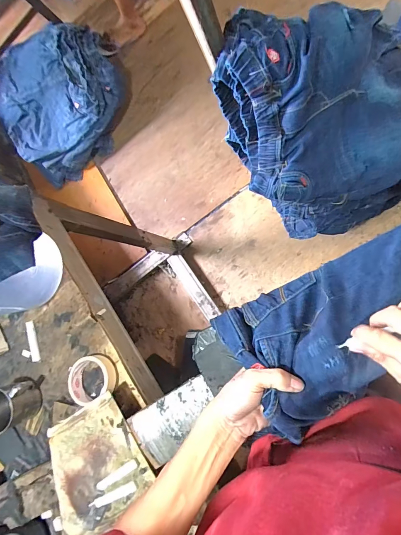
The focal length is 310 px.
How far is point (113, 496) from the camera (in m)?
0.516
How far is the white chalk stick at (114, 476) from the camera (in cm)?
52.0
